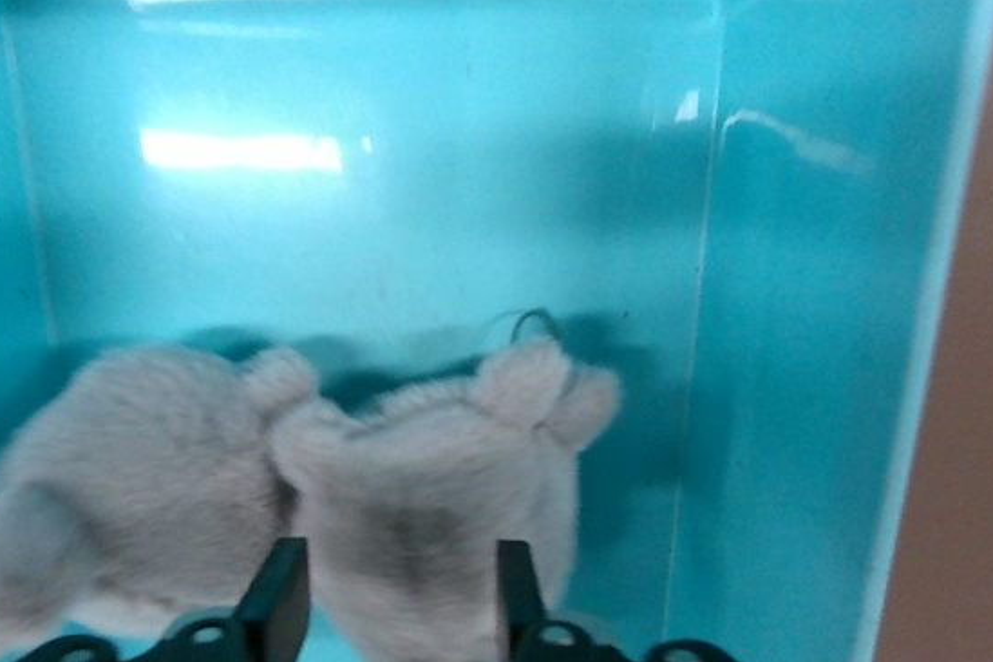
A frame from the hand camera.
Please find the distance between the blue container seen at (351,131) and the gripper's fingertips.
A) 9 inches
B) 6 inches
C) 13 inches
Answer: B
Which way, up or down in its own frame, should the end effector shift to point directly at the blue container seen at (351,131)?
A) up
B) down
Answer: A
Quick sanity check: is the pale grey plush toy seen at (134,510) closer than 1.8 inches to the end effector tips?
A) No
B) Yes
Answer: A
